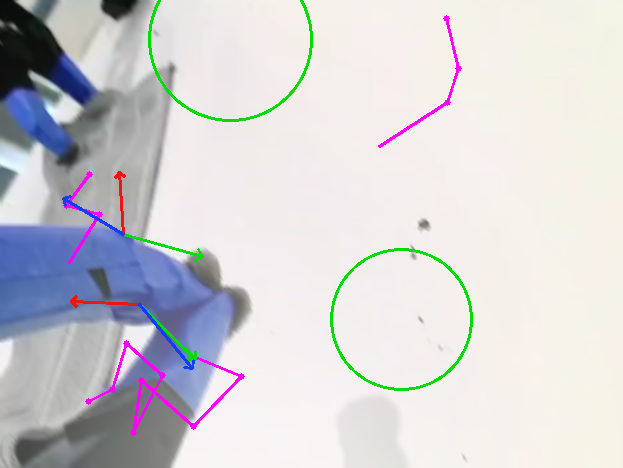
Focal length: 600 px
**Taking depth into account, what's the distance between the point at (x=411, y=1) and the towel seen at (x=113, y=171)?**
26.9 cm

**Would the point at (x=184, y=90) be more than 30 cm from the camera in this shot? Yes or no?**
yes

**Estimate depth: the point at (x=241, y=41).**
35.6 cm

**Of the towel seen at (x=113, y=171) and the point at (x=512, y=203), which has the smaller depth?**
the point at (x=512, y=203)

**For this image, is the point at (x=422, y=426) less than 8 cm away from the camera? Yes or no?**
no

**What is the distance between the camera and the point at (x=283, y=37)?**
31.3 cm

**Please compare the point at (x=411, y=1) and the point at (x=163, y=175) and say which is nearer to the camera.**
the point at (x=411, y=1)

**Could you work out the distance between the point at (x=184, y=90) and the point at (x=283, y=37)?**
10.7 cm

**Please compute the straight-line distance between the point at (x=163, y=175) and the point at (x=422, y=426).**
24.9 cm

